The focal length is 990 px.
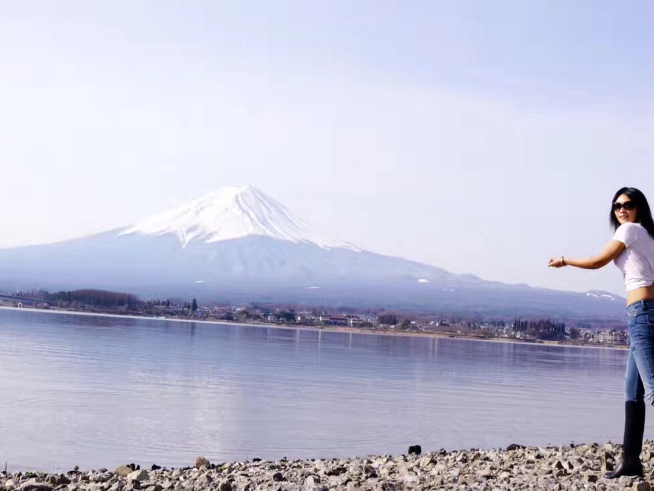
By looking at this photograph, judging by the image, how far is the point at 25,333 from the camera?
57327 millimetres

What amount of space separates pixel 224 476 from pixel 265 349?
150 feet

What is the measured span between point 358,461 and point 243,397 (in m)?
12.5

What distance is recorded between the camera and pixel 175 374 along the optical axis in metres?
28.6

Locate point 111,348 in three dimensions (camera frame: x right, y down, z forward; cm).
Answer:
(-951, 453, 4411)

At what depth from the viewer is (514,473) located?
25.7ft

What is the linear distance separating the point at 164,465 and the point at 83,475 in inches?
86.8

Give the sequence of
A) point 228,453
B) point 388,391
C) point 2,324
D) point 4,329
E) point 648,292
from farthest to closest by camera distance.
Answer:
point 2,324, point 4,329, point 388,391, point 228,453, point 648,292

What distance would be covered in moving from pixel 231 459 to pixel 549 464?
5161 mm

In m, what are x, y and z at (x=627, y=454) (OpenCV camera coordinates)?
(2.17, 1.51, 7.10)

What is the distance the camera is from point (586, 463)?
8.13 meters

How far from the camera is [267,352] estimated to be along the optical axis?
1995 inches

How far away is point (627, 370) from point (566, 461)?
61.5 inches

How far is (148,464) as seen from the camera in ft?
38.5

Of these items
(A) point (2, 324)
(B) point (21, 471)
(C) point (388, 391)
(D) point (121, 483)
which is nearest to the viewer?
(D) point (121, 483)

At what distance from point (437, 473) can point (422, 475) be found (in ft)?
0.86

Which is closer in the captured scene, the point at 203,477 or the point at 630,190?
the point at 630,190

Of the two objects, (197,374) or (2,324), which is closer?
(197,374)

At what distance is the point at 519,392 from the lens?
28377 mm

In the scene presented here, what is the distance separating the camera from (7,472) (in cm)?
1081

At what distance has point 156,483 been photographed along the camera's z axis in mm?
7981

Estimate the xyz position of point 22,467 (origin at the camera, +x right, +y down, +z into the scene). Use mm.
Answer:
(-3523, 2572, 11575)

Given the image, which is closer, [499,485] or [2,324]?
[499,485]
